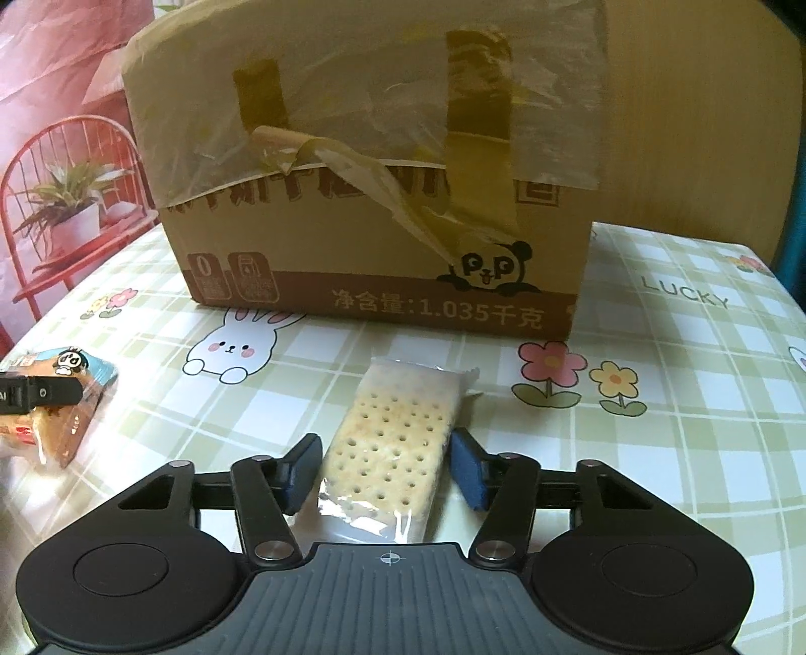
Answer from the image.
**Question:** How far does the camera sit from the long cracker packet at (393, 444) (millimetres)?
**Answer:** I'd estimate 132 mm.

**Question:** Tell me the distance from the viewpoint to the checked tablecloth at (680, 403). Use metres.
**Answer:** Roughly 0.167 m from the viewpoint.

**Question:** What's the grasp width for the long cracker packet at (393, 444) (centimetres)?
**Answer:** 4.1 cm

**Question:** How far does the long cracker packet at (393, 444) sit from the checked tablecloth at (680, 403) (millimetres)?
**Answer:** Roughly 171 mm in a straight line.

